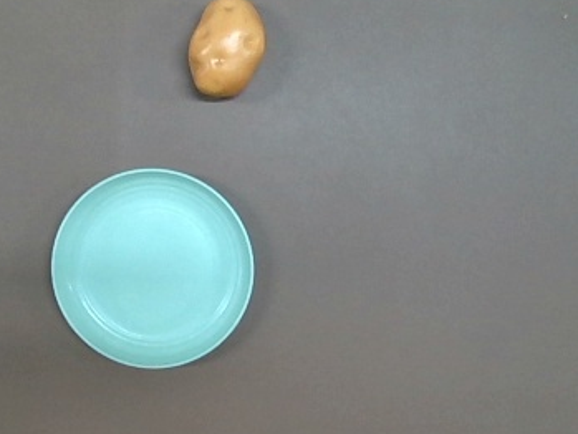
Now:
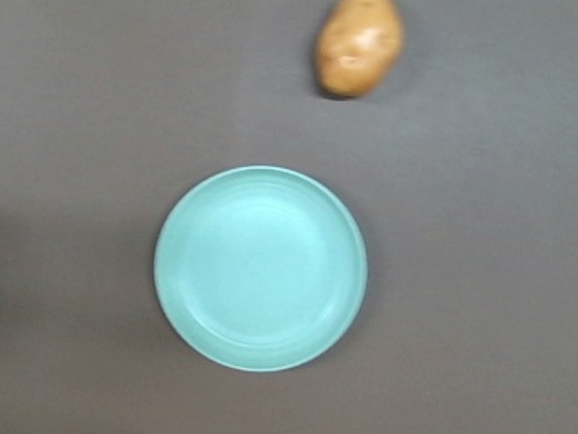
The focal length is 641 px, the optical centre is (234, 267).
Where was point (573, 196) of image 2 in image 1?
[440, 177]
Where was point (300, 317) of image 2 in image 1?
[197, 312]
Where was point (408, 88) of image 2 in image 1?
[279, 86]
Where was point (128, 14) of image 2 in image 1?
[4, 30]
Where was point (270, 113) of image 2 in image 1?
[151, 118]
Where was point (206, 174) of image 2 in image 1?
[94, 181]
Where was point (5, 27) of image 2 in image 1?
out of view
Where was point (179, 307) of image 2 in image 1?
[78, 312]
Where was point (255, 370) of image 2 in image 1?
[158, 367]
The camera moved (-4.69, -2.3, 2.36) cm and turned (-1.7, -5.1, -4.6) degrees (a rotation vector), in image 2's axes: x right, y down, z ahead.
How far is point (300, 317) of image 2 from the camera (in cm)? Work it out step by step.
Same point in image 1: (197, 312)
Lens distortion: small
With the camera's turn undone = (197, 312) rotated by (1.7, 5.1, 4.6) degrees = (251, 292)
Parallax in x = 251 - 300 = -49 px
Pixels from centre = 251 - 234 = 17 px
Depth = (focal length · move right - pixels from centre · move ahead) / parallax = (641 · (-4.69) - 17 · 2.36) / (-49) = (-3006.29 - 40.12) / (-49) = -3046.41 / (-49) = 62.2 cm
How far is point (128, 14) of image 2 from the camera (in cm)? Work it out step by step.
Same point in image 1: (4, 30)
Lens distortion: small
With the camera's turn undone = (4, 30) rotated by (1.7, 5.1, 4.6) degrees = (84, -1)
Parallax in x = 84 - 128 = -44 px
Pixels from centre = 84 - 234 = -150 px
Depth = (focal length · move right - pixels from centre · move ahead) / parallax = (641 · (-4.69) - (-150) · 2.36) / (-44) = (-3006.29 - (-354)) / (-44) = -2652.29 / (-44) = 60.3 cm
